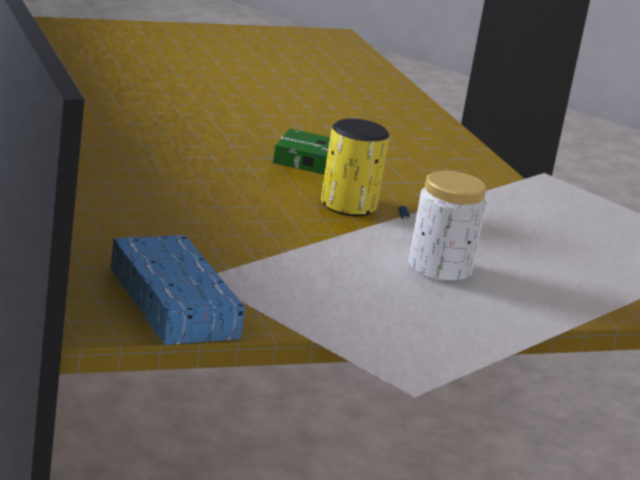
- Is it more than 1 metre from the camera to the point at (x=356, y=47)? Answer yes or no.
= Yes.
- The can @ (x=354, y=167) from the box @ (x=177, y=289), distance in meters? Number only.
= 0.41
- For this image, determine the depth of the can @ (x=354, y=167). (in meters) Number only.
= 2.04
